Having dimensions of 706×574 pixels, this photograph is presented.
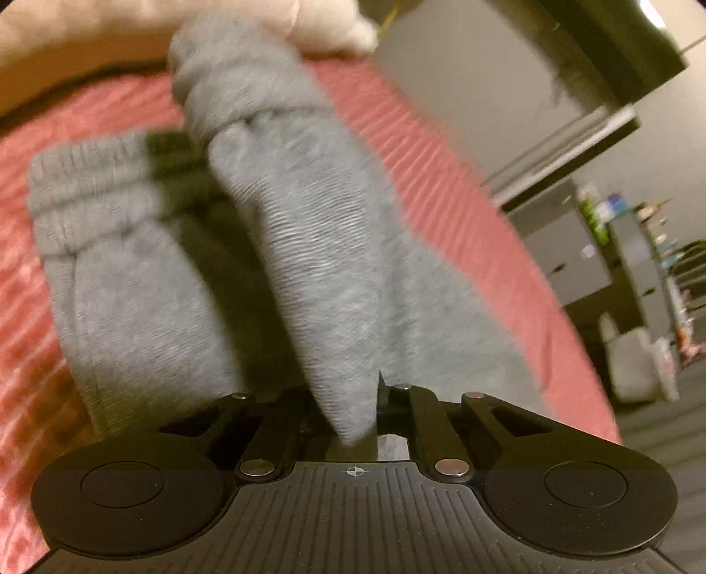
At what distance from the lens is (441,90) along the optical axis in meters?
1.409

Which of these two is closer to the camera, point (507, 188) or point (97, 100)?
point (97, 100)

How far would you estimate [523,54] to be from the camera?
1.087 metres

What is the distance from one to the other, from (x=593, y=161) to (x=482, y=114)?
0.594 meters

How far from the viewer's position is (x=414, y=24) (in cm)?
122.5

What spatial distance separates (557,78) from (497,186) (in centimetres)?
67.3

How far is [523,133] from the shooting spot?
1.338 m

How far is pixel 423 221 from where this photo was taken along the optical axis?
31.3 cm

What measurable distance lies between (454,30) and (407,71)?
0.349 metres

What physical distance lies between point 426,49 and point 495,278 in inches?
60.68

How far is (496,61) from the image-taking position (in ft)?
3.870

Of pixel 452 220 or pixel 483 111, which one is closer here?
pixel 452 220

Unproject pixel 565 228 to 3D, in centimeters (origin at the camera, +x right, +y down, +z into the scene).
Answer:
(83.7, -26.6, 109.4)

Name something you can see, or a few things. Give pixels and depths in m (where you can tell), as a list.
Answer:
- elastic waistband (88, 186)
- pink ribbed bedspread (463, 212): 0.377 m
- pale pillow (318, 22)

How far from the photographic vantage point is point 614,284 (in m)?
1.124

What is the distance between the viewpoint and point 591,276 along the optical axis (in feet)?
3.712

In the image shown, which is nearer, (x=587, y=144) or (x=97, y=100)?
(x=97, y=100)

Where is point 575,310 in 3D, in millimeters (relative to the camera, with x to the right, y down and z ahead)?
(1053, 65, 1314)
